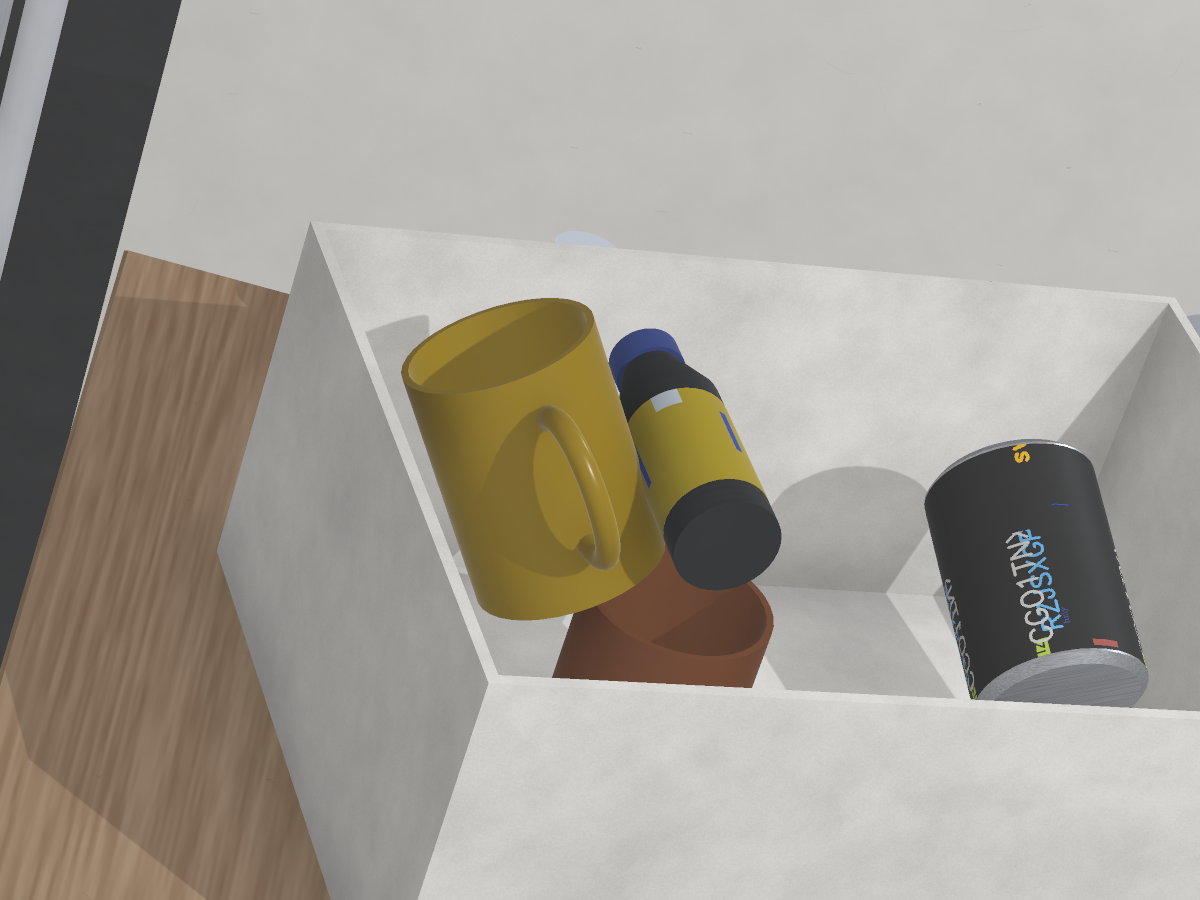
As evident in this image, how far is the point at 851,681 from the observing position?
2.061 meters

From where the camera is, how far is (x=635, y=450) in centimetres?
190.1

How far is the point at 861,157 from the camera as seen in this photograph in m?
2.552

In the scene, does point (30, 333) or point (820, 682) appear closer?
point (820, 682)

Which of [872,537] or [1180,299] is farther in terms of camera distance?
[1180,299]

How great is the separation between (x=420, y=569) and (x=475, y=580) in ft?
0.439

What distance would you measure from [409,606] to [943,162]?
0.839m

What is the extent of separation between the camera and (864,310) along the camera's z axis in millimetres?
2024

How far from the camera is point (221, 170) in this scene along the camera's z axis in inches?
101.62

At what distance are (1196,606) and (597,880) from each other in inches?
14.75

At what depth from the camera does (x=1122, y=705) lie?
1.967 m

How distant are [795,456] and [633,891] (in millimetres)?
336

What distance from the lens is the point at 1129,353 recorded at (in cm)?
207.8

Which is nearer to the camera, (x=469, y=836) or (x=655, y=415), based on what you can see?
(x=469, y=836)

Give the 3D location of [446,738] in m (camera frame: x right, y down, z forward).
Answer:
(-0.056, 0.106, 1.734)

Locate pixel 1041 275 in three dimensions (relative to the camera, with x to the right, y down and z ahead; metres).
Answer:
(0.242, -0.096, 2.584)

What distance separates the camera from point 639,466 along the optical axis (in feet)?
6.238
